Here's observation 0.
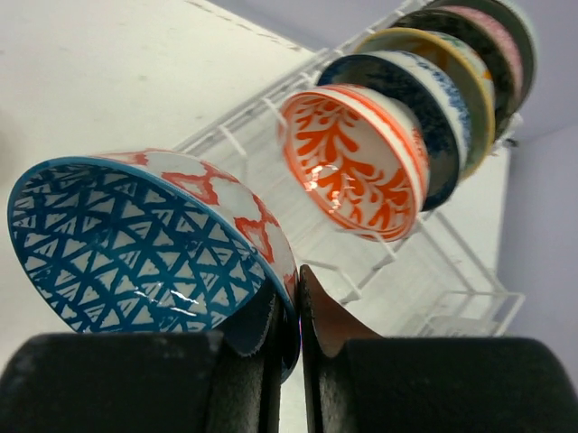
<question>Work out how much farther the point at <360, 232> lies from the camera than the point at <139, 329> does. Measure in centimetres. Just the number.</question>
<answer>8.9</answer>
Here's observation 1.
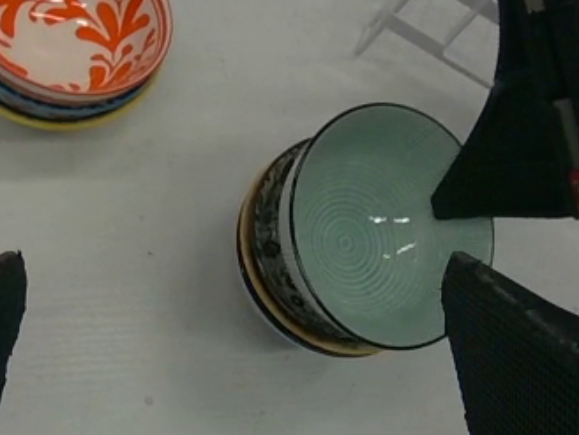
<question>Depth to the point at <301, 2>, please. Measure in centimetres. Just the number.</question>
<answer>51.8</answer>
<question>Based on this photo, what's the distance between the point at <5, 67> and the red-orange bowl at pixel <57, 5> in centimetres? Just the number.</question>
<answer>8.7</answer>
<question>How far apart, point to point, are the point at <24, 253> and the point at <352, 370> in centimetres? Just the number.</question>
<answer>20.7</answer>
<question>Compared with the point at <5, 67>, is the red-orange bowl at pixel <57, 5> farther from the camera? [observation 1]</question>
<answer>yep</answer>
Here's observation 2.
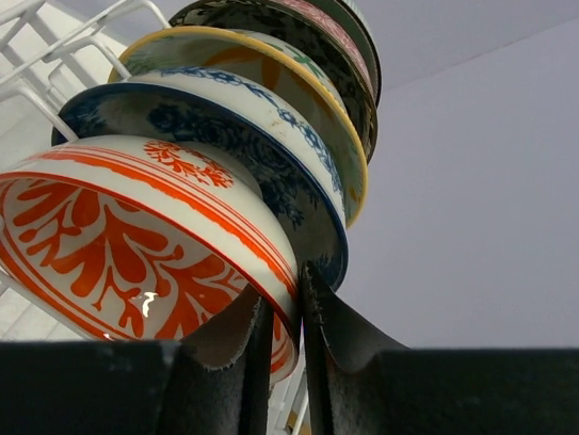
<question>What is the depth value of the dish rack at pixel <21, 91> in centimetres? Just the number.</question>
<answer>13.5</answer>
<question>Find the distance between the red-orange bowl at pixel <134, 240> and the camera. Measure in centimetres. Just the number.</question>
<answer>18.1</answer>
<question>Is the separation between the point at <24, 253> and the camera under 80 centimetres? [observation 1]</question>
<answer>yep</answer>
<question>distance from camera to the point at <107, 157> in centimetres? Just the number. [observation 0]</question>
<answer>10.1</answer>
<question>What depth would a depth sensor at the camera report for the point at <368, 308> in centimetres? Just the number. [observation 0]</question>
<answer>52.6</answer>
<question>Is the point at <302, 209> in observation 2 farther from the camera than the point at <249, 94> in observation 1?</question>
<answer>nope</answer>
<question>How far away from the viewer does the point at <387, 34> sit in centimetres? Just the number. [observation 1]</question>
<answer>54.2</answer>
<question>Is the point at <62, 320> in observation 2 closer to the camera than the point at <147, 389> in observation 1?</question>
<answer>yep</answer>
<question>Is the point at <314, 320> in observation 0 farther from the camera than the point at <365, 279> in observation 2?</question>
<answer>nope</answer>
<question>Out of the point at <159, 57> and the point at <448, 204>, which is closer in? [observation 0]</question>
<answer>point at <159, 57></answer>
